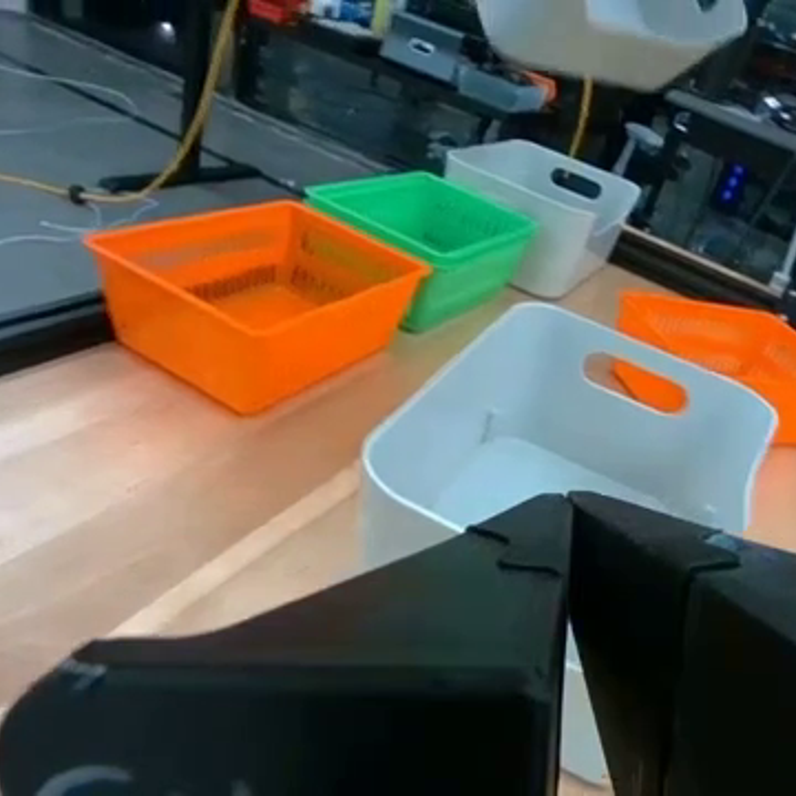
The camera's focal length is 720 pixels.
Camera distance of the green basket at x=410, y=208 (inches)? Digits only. 22.8
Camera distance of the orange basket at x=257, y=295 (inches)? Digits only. 18.6
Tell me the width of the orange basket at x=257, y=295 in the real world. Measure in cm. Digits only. 17.2
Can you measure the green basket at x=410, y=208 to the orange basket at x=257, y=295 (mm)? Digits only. 163
